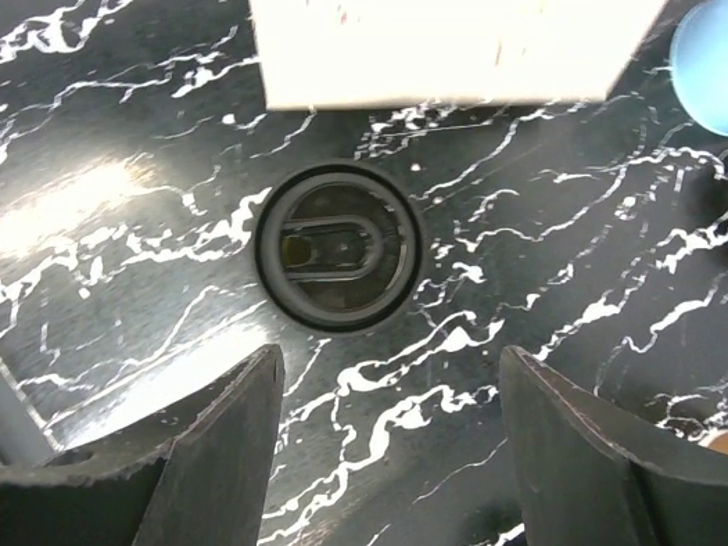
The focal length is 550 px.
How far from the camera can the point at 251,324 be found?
35.9 cm

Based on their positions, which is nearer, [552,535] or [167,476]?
[167,476]

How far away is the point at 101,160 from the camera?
1.145ft

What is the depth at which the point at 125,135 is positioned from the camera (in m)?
0.351

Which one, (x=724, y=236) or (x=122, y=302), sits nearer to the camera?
(x=122, y=302)

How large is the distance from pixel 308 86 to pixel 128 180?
0.420 ft

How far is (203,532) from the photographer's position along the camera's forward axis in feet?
0.288

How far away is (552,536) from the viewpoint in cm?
9.7

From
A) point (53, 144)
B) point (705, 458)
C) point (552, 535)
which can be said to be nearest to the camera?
point (705, 458)

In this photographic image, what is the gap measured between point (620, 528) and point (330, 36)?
28.6cm

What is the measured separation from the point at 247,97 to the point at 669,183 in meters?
0.310

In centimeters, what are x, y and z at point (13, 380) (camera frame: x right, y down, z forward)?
(-21.6, 6.7, 34.4)

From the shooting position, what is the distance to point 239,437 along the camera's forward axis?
107 mm

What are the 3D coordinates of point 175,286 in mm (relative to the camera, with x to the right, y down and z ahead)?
(-120, 9, 354)

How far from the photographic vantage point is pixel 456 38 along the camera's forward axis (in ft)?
0.922

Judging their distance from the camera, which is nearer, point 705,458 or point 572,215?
point 705,458

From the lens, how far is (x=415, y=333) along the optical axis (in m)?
0.372

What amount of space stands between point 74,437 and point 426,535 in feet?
0.790

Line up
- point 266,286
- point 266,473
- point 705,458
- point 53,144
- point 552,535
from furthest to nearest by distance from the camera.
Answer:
point 53,144
point 266,286
point 266,473
point 552,535
point 705,458

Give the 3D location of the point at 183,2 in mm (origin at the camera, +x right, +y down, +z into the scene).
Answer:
(-114, -173, 355)

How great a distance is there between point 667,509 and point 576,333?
352 mm

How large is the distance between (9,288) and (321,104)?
22.6 cm

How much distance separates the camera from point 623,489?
0.218 feet
